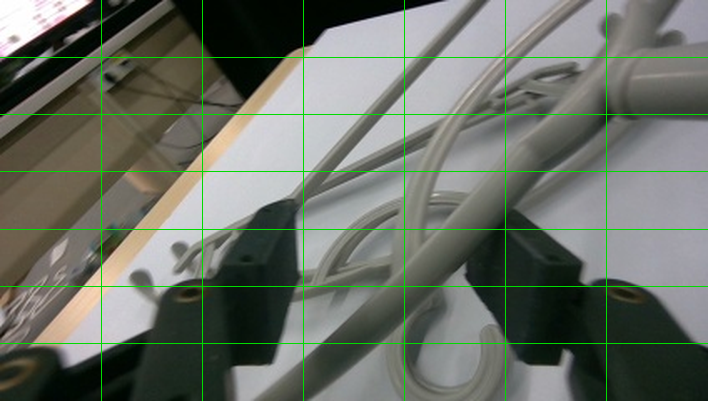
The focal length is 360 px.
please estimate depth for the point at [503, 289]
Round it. Around 8 cm
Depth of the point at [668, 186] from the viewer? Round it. Around 20 cm
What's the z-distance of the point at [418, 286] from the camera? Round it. Around 8 cm
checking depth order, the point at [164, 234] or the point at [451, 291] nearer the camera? The point at [451, 291]
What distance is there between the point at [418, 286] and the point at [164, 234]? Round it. Around 38 cm
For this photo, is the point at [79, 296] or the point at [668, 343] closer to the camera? The point at [668, 343]
